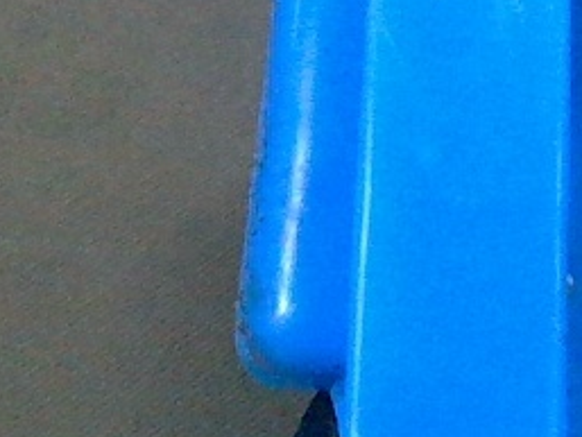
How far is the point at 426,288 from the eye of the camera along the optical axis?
0.210ft

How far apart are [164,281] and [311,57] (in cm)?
25.1

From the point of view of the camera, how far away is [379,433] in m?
0.063

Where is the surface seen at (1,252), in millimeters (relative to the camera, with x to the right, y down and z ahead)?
(-101, 12, 325)

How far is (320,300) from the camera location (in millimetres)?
73

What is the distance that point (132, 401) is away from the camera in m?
0.302

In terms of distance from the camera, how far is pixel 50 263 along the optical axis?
1.062ft

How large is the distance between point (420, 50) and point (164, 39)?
31.6 centimetres

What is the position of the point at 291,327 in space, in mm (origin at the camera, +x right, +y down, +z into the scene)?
(0, 9, 73)

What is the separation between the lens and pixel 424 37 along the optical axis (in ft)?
0.219

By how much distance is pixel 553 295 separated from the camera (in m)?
0.064

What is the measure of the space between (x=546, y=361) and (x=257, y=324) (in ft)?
0.076

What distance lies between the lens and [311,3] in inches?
3.09

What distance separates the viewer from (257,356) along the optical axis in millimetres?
75

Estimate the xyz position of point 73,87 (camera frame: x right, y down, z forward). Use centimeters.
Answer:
(-8.4, -5.1, 35.9)
